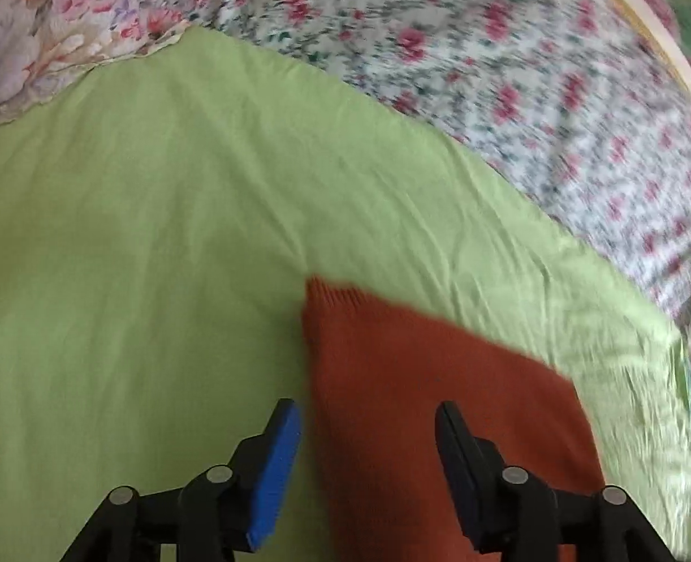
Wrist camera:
From the camera's point of view, which is nearer: point (494, 153) or the floral quilt @ (488, 51)?
[1] the floral quilt @ (488, 51)
[2] point (494, 153)
Answer: 1
distance from the floral quilt @ (488, 51) to point (447, 271)?
[1] 27.7 cm
[2] 13.2 cm
Answer: 1
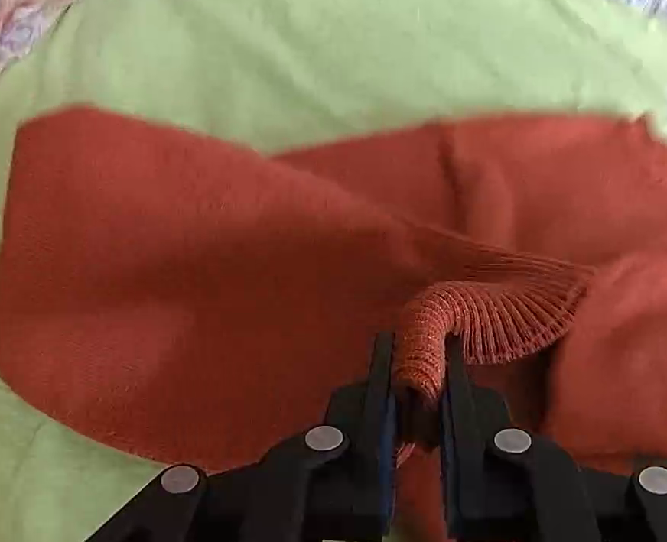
From the camera's point of view, which is nearer: point (531, 228) or point (564, 313)?
[1] point (531, 228)
[2] point (564, 313)
Answer: 2
distance from point (564, 313) to point (343, 367)?
[1] 8.6 cm
[2] 17.8 cm
Answer: 1
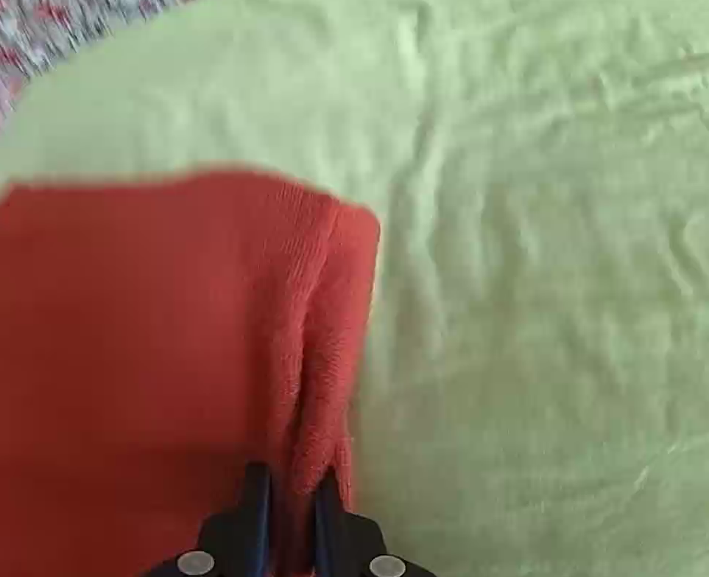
From the camera's point of view, which is nearer: the green sheet @ (623, 317) or point (207, 107)?
[1] point (207, 107)
[2] the green sheet @ (623, 317)
Answer: 2
distance from point (17, 385) to the green sheet @ (623, 317)?
[1] 12.1 cm
[2] 21.4 cm
Answer: 2
